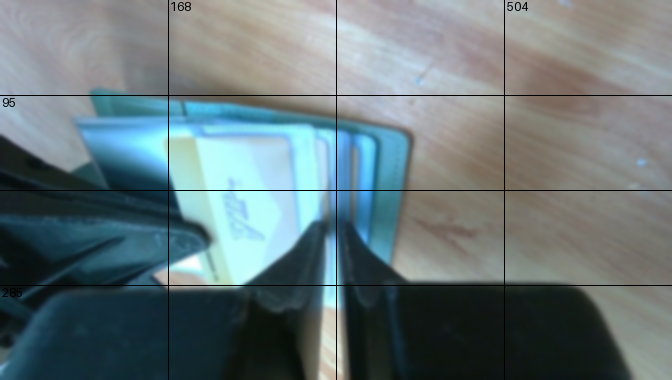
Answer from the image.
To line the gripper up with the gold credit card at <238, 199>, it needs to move 1.4 inches to the left.
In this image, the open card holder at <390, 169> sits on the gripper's right.
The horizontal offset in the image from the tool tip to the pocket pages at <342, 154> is 0.4 inches to the right.
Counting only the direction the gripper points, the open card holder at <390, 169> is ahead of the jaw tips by 0.4 inches.
